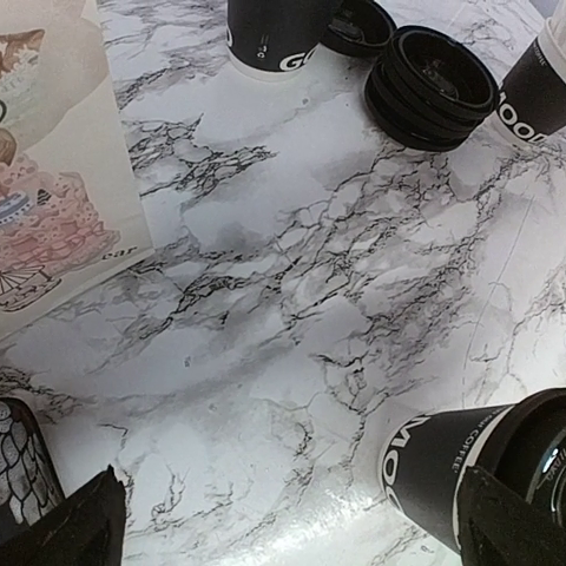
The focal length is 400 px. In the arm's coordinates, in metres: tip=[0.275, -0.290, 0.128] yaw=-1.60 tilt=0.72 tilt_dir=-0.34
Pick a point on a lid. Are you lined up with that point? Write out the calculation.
Lid: pixel (362, 28)
Where the gripper would land if lowered vertically: (235, 441)
Offset right in the image ≈ 0.102 m
Offset up in the image ≈ 0.333 m
Image right, in the arm's axes = (cos(yaw), sin(yaw)) = (cos(-1.60), sin(-1.60)) = (-0.029, -1.000)
Image up, in the arm's axes = (-sin(yaw), cos(yaw)) = (1.000, -0.029)
Move = offset right * image right + offset up * image up = 0.102 * (-0.029, -1.000) + 0.333 * (1.000, -0.029) = (0.330, -0.112) m
New position = tip + move = (0.275, -0.290) + (0.330, -0.112) = (0.605, -0.402) m
Length of the move = sqrt(0.330^2 + (-0.112)^2) = 0.348 m
Lined up (within 0.02 m)? 0.348 >= 0.02, so no
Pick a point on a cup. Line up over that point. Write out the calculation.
Cup: pixel (272, 34)
Where the gripper would land if lowered vertically: (235, 441)
Offset right in the image ≈ 0.010 m
Offset up in the image ≈ 0.241 m
Image right, in the arm's axes = (cos(yaw), sin(yaw)) = (cos(-1.60), sin(-1.60)) = (-0.029, -1.000)
Image up, in the arm's axes = (-sin(yaw), cos(yaw)) = (1.000, -0.029)
Move = offset right * image right + offset up * image up = 0.010 * (-0.029, -1.000) + 0.241 * (1.000, -0.029) = (0.241, -0.017) m
New position = tip + move = (0.275, -0.290) + (0.241, -0.017) = (0.516, -0.307) m
Length of the move = sqrt(0.241^2 + (-0.017)^2) = 0.242 m
Lined up already (within 0.02 m)? 0.242 >= 0.02, so no
